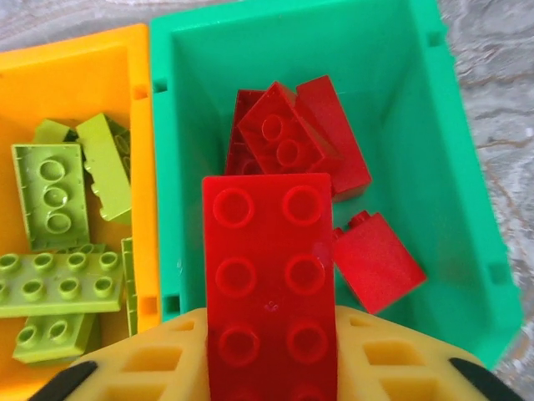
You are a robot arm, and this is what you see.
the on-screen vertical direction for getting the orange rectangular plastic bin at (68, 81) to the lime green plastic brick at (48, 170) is down
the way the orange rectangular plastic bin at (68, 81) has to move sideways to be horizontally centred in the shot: right.
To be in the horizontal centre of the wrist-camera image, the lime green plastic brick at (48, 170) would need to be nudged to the right.
